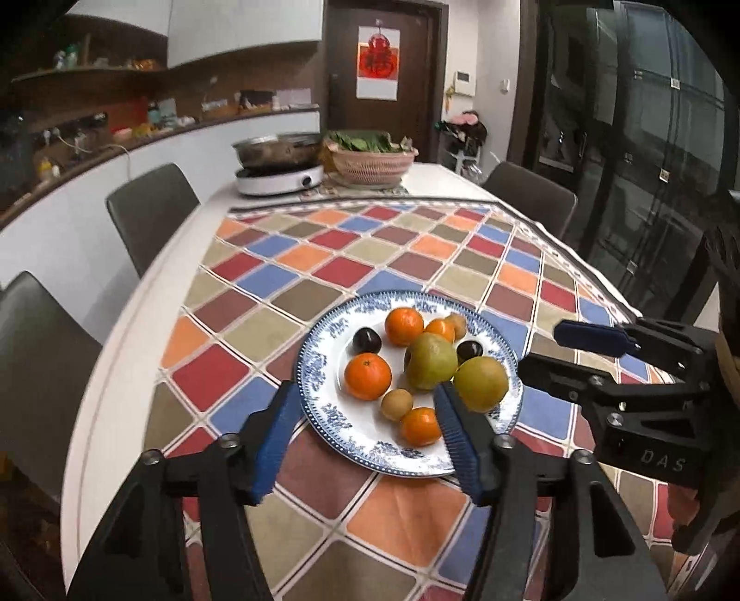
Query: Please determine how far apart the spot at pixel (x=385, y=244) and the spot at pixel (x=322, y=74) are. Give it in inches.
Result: That's roughly 76.5 in.
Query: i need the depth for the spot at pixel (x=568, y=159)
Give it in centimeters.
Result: The spot at pixel (x=568, y=159) sits about 191.7 cm away.
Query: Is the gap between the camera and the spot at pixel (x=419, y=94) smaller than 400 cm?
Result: Yes
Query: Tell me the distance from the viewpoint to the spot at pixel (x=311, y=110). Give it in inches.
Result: Estimated at 57.5 in.
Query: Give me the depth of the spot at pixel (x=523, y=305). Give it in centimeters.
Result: 35.7 cm, roughly.
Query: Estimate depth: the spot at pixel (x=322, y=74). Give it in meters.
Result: About 1.494 m from the camera.
